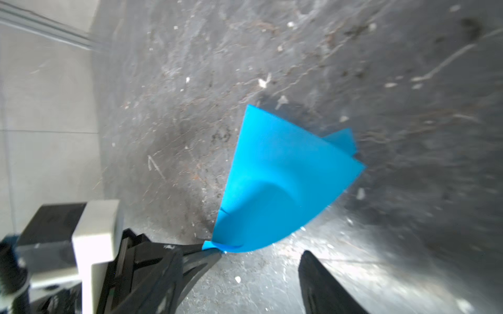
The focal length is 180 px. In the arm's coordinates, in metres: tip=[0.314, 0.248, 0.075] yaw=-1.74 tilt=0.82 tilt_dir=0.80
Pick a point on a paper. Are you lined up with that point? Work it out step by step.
Paper: at (272, 185)
Spot straight below the gripper: (289, 222)
Gap right in the picture ≈ -0.014 m
Gap up in the picture ≈ 0.027 m
Picture right, in the arm's axes = (cos(yaw), sin(yaw)) = (cos(-1.74), sin(-1.74)) = (-0.168, -0.986)
Picture up, in the arm's axes = (-sin(yaw), cos(yaw)) = (0.986, -0.168)
Move = gap right × picture right + gap up × picture up = -0.014 × (-0.168, -0.986) + 0.027 × (0.986, -0.168) = (0.029, 0.009) m
Target = tip + move = (0.314, 0.248) + (0.029, 0.009) = (0.343, 0.257) m
Length of the move = √(0.029² + 0.009²) = 0.030 m
Lined up (within 0.02 m)? 0.030 ≥ 0.02, so no
